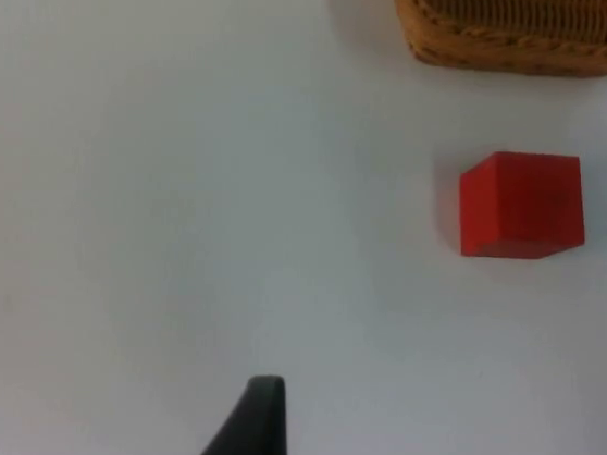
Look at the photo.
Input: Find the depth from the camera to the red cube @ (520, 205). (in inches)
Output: 13.7 in.
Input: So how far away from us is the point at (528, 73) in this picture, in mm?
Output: 418 mm.
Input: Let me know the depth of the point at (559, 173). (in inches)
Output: 14.0 in.
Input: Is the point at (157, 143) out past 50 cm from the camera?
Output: No.
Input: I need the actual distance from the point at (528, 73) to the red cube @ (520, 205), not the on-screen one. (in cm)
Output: 11.3 cm.
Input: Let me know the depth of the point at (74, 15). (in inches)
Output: 14.9 in.
